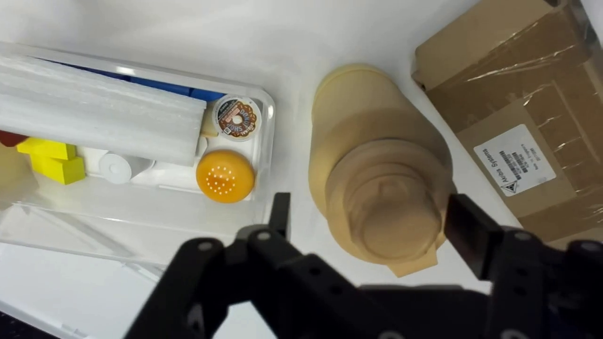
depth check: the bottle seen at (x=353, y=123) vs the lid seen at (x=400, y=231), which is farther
the bottle

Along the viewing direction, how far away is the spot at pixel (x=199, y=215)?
approx. 42.9 cm

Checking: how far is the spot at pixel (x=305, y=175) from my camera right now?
approx. 44.0 cm

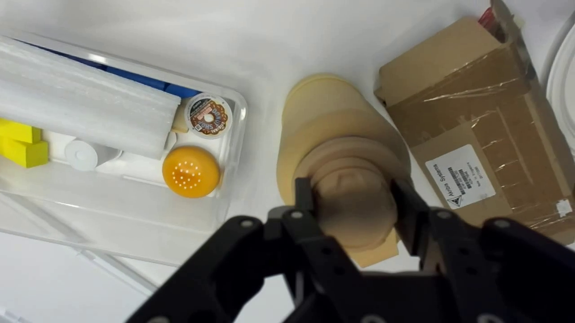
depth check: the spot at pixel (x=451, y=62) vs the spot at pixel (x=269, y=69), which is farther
the spot at pixel (x=269, y=69)

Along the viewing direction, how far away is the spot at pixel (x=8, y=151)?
approx. 40.1 cm

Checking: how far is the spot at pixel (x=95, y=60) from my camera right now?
approx. 28.1 cm

